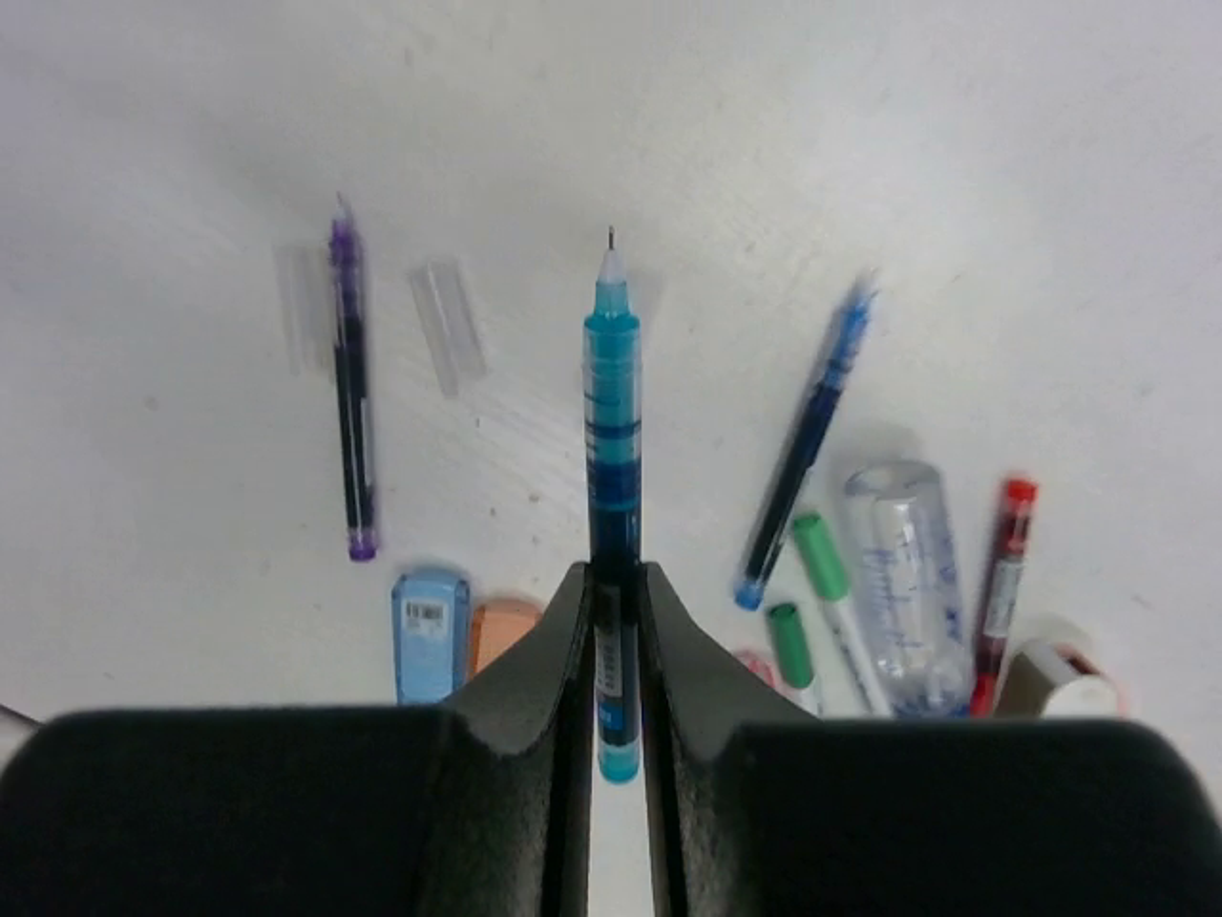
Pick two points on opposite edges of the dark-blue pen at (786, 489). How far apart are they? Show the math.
Real span ≈ 12.3 cm
Edge pixels: (743, 608), (865, 277)
Span in the image = sqrt((865 - 743)^2 + (608 - 277)^2) = 353 px
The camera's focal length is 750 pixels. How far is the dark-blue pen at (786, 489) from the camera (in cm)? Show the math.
Depth = focal length * real span / span in the image = 750 * 12.3 / 353 = 26.1 cm
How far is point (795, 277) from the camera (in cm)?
24.4
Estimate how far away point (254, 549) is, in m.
0.27
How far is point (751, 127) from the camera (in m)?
0.23
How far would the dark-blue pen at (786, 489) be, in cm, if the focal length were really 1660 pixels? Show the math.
Depth = focal length * real span / span in the image = 1660 * 12.3 / 353 = 57.8 cm
